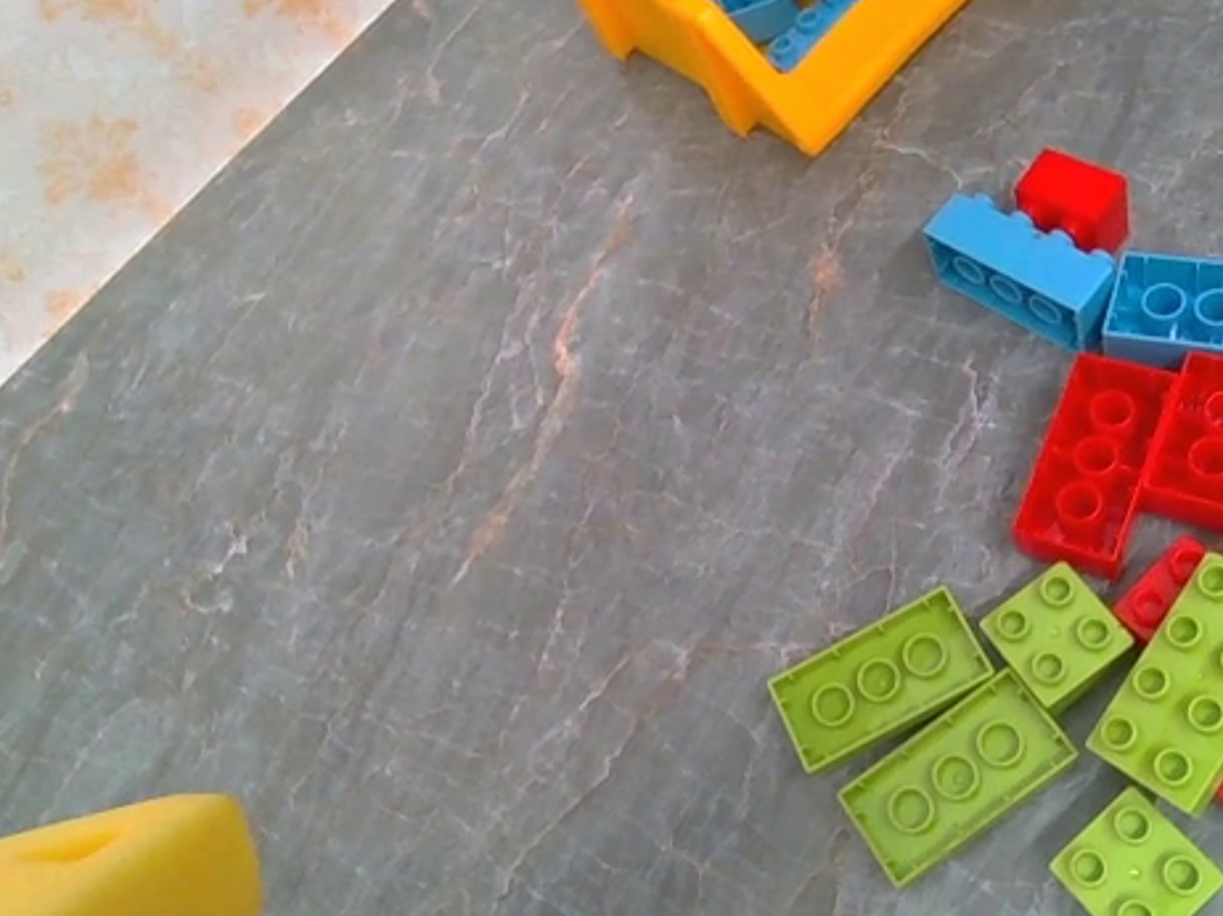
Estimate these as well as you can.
- A graduated filter darkens the photo progressively toward its top edge. Which of the long lime brick at x=994, y=750 or the blue lego at x=1028, y=274 gets darkened more?
- The blue lego
- If the robot shifts sideways to the camera's left, does it go away from or toward the blue lego at x=1028, y=274?
- Away from
